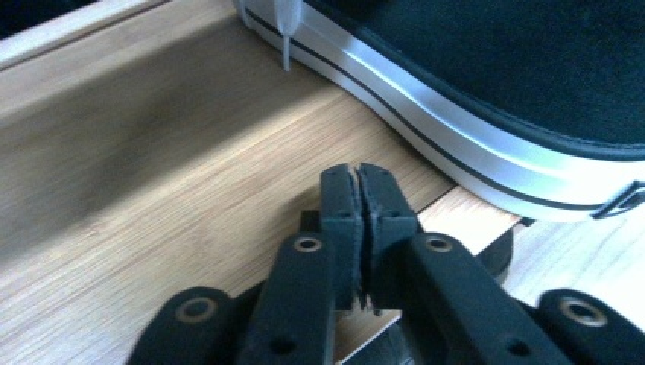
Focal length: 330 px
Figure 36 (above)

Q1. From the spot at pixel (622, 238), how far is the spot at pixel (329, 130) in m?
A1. 0.305 m

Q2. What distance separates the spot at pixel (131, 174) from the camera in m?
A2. 0.129 m

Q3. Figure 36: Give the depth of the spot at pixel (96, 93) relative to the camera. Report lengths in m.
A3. 0.154 m

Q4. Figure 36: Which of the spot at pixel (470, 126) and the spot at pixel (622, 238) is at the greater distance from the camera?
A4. the spot at pixel (622, 238)

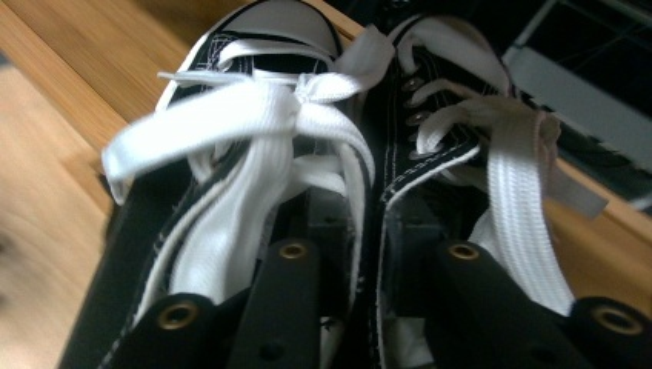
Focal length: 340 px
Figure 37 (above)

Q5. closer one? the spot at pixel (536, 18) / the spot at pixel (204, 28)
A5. the spot at pixel (204, 28)

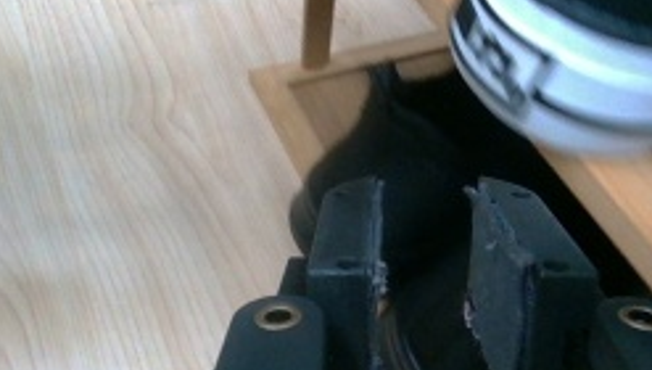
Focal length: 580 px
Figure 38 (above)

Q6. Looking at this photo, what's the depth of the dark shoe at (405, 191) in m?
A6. 0.249 m

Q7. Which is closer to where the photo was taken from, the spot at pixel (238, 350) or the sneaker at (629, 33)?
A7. the spot at pixel (238, 350)

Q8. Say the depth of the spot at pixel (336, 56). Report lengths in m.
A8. 0.423 m

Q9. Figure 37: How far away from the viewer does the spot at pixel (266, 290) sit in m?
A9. 0.061 m

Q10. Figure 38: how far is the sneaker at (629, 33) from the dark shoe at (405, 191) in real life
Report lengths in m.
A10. 0.138 m

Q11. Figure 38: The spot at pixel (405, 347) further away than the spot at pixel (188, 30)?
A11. no

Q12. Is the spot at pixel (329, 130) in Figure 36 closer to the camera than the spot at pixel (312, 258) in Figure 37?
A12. no

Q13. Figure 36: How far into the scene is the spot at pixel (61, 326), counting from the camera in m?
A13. 0.102 m

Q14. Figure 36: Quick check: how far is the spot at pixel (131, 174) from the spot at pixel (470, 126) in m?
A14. 0.125 m

